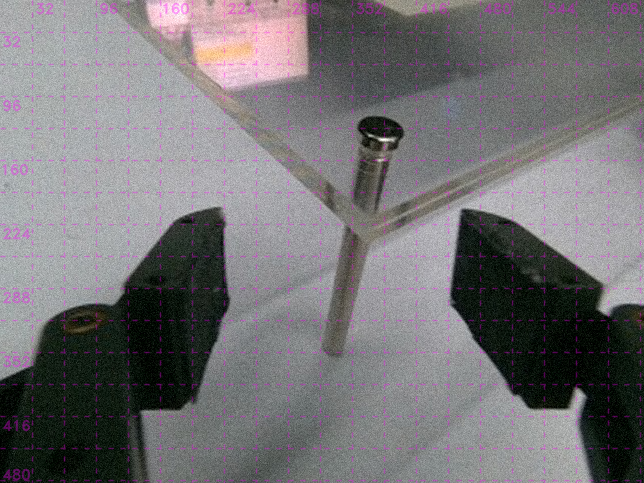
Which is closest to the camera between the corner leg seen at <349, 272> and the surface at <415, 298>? From the camera's viewpoint, the closer of the corner leg seen at <349, 272> and the surface at <415, 298> is the corner leg seen at <349, 272>.
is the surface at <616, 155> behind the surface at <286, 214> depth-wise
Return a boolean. True
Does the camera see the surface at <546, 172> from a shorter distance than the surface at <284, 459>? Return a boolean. False
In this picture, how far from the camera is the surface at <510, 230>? In this image, the depth of the surface at <510, 230> is roughly 3.1 inches.
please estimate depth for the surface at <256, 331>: The surface at <256, 331> lies at roughly 4.7 inches from the camera.
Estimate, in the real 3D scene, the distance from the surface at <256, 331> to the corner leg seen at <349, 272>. In the real scene, the surface at <256, 331> and the corner leg seen at <349, 272> are separated by 1.5 inches, point to point.
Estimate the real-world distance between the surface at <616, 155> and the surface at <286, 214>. Measured point to point, the surface at <616, 155> and the surface at <286, 214> are 6.8 inches apart.
